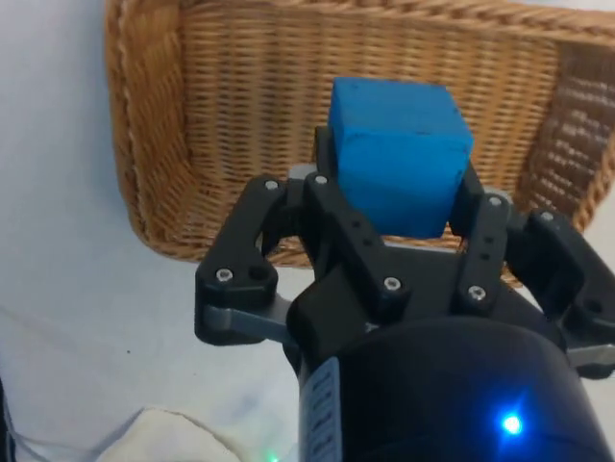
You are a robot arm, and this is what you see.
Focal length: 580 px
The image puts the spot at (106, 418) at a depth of 60 cm.
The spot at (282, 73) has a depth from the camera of 36 cm.
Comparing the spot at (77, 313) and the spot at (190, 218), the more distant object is the spot at (77, 313).
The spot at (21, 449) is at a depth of 63 cm.
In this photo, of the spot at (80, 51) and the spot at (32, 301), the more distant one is the spot at (32, 301).
